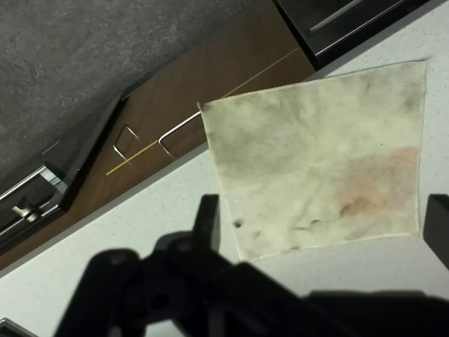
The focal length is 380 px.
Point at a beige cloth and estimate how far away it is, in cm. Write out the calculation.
Location: (315, 140)
Opposite edges: (220, 180), (419, 147)
Span in pixels = √((419 - 220)² + (180 - 147)²) = 202 px
True span ≈ 28.9 cm
Distance from the camera = focal length · true span / span in pixels = 380 · 28.9 / 202 = 54.4 cm
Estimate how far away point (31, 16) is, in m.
1.271
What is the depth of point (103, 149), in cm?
95.5
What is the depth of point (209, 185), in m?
0.561
